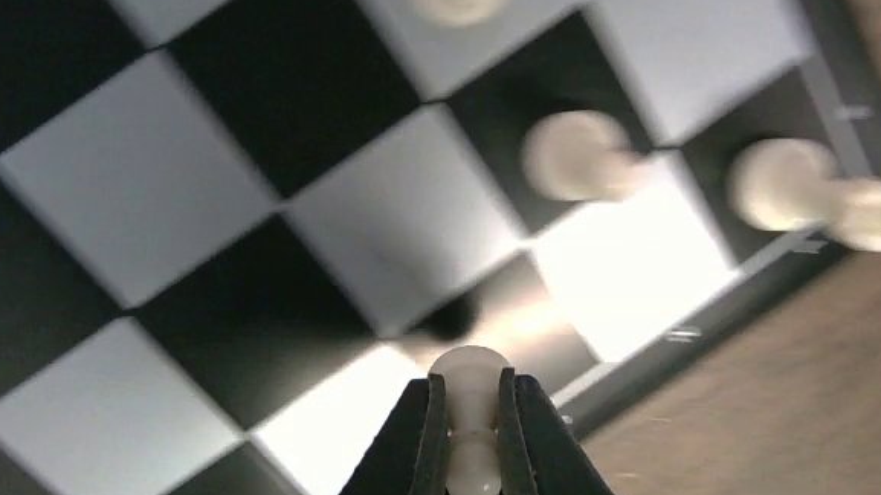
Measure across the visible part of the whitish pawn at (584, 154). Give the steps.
Actual span ~ 1.6 cm
Edge pixels: (584, 110), (584, 199)
Span in pixels = 199 - 110 = 89 px
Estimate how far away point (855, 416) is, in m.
0.156
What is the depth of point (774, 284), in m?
0.124
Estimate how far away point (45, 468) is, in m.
0.107
